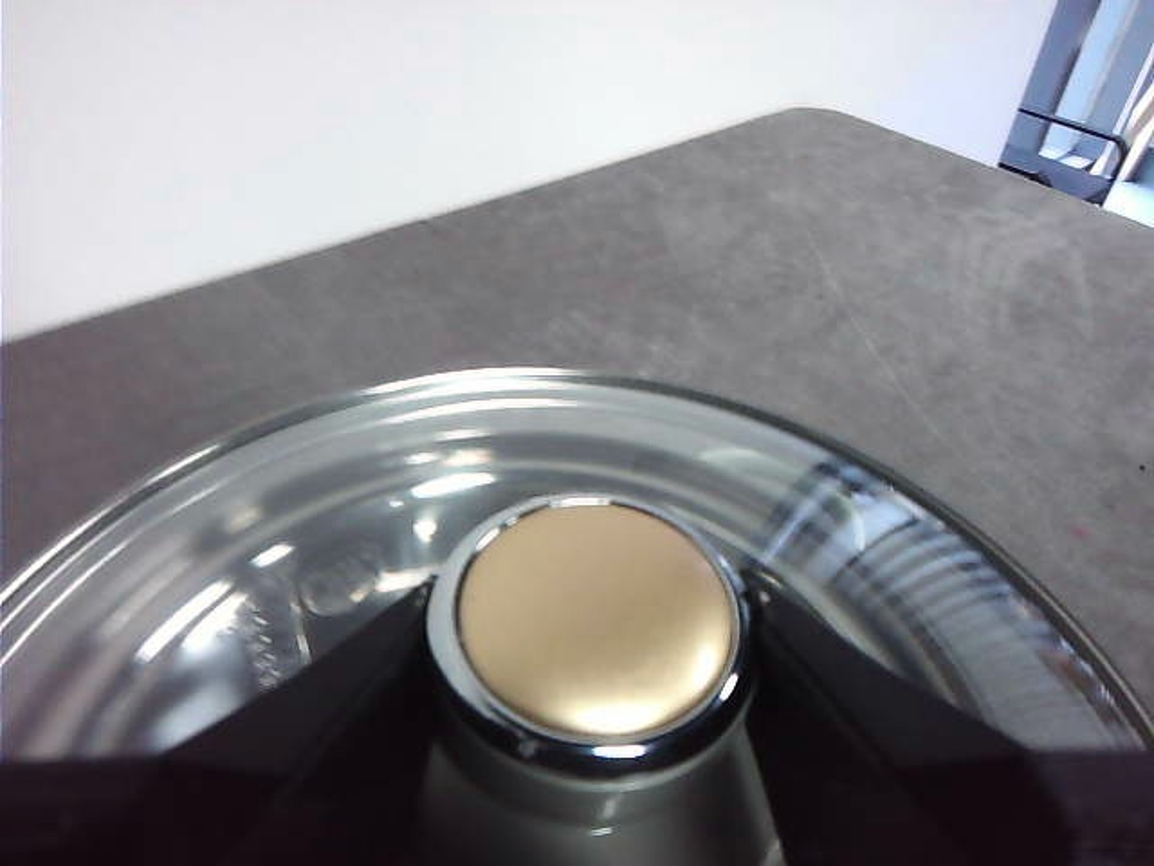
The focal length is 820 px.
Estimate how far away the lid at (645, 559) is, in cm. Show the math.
True size ~ 18.6 cm
Edge pixels: (34, 566), (1004, 556)
Size in the image = sqrt((1004 - 34)**2 + (566 - 556)**2) = 970 px
Depth = focal length * true size / size in the image = 820 * 18.6 / 970 = 15.7 cm
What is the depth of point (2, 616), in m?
0.145
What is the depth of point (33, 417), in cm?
47.9
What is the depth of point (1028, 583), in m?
0.159
